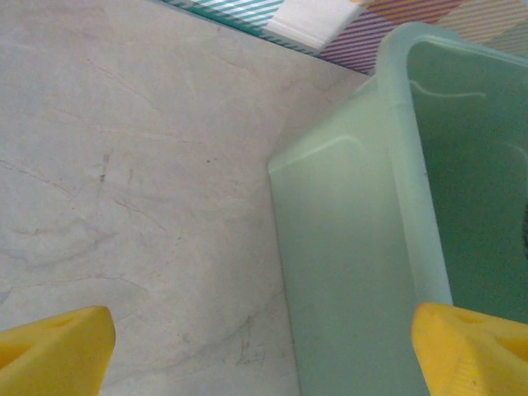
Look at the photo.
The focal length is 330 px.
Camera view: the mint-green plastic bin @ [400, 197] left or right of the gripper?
right
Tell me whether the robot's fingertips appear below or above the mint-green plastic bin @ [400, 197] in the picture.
below
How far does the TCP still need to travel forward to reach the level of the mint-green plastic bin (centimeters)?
9.1
